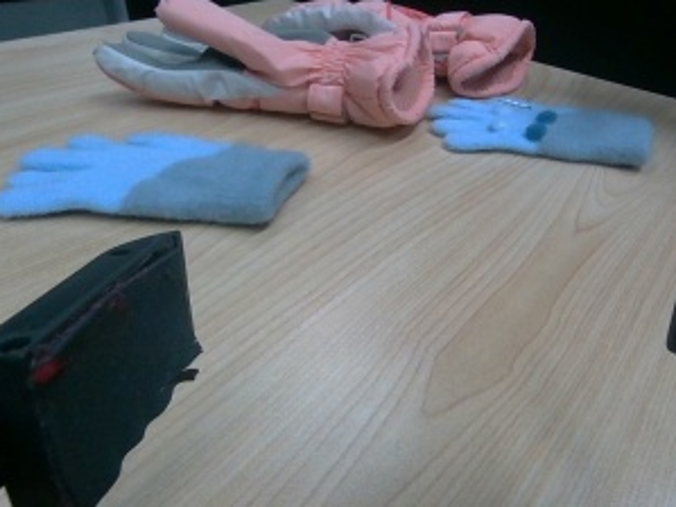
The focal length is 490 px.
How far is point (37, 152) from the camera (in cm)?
24.3
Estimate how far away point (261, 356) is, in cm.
16.1
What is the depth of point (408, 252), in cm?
21.1
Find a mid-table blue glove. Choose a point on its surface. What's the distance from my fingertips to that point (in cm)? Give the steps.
Where the fingertips would meet: at (426, 268), depth ≈ 11.4 cm
Mid-table blue glove: at (152, 177), depth ≈ 22.7 cm
Forward = object depth − fingertip depth = 22.7 − 11.4 = 11.3 cm
Right of the fingertips ≈ -11.7 cm
Down from the fingertips ≈ -3.4 cm
Distance = √(forward² + right² + down²) = √(11.3² + (-11.7)² + (-3.4)²) = 16.6 cm
